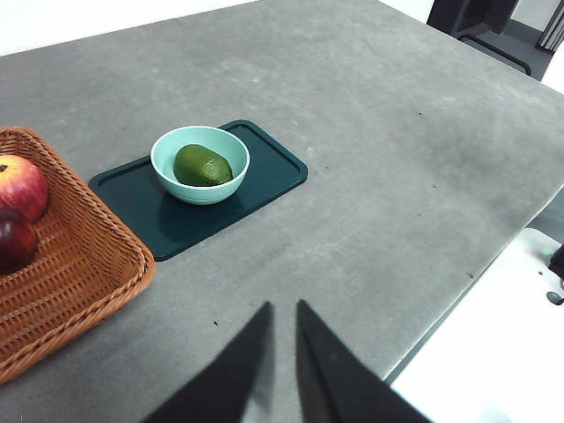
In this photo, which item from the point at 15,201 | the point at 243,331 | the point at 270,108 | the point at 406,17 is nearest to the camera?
the point at 243,331

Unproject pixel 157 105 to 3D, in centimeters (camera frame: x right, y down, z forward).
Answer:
(-20.3, -17.3, 67.9)

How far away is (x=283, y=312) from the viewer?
45.1 cm

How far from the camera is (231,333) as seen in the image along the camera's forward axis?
426mm

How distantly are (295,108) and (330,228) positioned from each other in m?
0.28

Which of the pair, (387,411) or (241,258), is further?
(241,258)

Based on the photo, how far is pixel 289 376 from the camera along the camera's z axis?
403 millimetres

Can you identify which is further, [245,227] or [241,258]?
[245,227]

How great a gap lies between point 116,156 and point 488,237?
52.9cm

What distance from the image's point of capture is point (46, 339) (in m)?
0.34

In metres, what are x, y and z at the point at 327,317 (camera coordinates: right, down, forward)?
(0.050, 0.116, 0.452)

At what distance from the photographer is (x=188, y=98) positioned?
2.305 ft

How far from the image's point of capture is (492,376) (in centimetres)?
43.2

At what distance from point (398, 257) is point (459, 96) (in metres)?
0.47

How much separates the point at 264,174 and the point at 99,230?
24.2 centimetres

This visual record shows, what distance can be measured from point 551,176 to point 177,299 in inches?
24.80

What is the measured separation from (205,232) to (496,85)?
0.73 m

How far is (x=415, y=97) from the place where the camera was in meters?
0.81

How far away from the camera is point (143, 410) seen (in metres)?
0.37

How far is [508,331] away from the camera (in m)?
0.47

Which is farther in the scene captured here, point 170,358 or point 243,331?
point 170,358

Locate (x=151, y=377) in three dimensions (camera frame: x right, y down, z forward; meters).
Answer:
(-0.121, 0.155, 0.386)

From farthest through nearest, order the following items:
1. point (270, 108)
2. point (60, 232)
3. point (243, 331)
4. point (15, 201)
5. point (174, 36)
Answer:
point (174, 36) > point (270, 108) > point (60, 232) > point (15, 201) > point (243, 331)
